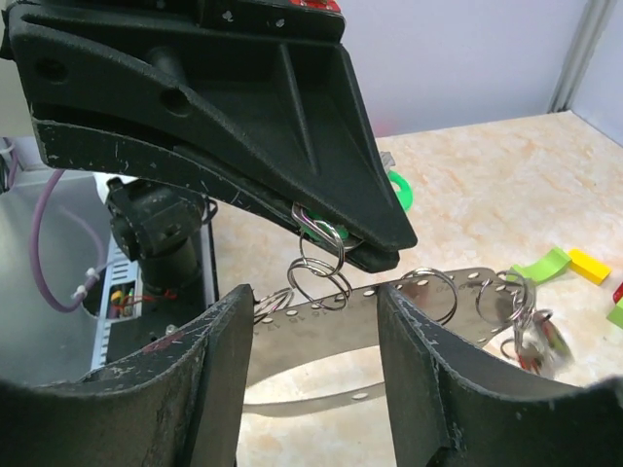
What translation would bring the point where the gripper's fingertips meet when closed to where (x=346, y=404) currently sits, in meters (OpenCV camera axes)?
(0.032, 0.141, 0.250)

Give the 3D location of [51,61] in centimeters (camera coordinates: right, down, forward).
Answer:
(-7.1, -4.7, 11.7)

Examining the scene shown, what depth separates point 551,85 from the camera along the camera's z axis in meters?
0.83

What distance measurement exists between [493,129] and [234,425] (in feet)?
2.55

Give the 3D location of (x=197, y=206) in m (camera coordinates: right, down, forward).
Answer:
(-0.116, -0.027, 0.433)

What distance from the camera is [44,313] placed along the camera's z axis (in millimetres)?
484

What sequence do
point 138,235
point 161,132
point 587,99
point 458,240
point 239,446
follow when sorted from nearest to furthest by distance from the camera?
point 161,132
point 239,446
point 138,235
point 458,240
point 587,99

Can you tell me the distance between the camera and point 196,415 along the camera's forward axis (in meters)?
0.08

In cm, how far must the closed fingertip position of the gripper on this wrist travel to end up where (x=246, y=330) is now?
3.3

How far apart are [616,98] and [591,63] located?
9.1 cm

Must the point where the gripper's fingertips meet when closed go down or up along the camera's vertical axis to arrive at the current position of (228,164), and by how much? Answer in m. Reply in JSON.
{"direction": "up", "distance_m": 0.043}

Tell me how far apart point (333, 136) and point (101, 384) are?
105mm

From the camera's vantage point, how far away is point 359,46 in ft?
2.26

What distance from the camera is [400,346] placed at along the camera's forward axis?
0.10 m

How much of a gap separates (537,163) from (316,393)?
530mm

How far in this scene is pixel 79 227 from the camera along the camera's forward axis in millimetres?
591

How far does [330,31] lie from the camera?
0.15 metres

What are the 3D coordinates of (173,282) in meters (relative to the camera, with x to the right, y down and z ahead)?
(-0.158, 0.056, 0.489)

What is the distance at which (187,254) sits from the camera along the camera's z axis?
48.1 cm

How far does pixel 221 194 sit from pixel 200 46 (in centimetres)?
4.6

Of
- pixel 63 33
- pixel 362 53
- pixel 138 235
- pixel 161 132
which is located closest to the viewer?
pixel 63 33

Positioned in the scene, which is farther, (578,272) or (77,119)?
(578,272)

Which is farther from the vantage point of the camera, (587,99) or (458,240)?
(587,99)

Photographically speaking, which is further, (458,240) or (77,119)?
(458,240)

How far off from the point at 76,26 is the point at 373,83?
2.229 ft

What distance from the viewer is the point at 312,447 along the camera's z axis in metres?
0.37

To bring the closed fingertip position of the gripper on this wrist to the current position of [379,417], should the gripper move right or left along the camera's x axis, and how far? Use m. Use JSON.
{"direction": "right", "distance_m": 0.062}
